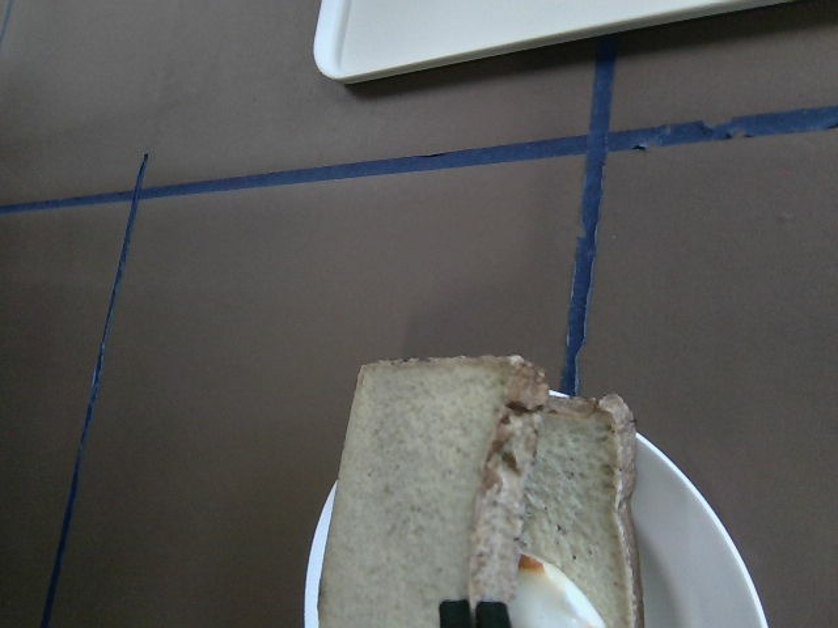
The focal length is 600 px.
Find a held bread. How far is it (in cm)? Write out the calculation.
Position in the image: (420, 510)
Edge pixels: (481, 356), (481, 601)
Span in the image = 601 - 356 = 245 px
True span ~ 5.9 cm
Depth = focal length * true span / span in the image = 600 * 5.9 / 245 = 14.4 cm
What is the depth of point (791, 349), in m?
0.233
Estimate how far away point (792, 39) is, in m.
0.253
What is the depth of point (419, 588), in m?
0.147
